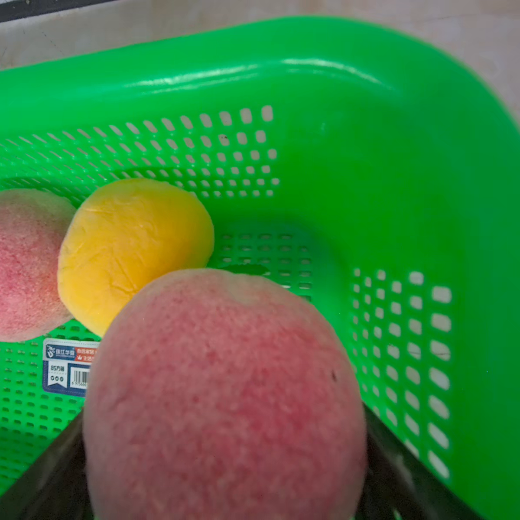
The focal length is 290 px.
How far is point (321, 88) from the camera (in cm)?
8.7
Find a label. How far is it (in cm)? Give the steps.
Pixel: (66, 366)
Endpoints: (66, 394), (71, 340)
Apparent size = √((71 − 66)² + (394 − 340)²) = 54 px
True size ≈ 3.6 cm
Distance from the camera = focal length × true size / apparent size = 290 × 3.6 / 54 = 19.3 cm
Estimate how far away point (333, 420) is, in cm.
6.5
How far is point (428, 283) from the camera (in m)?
0.10
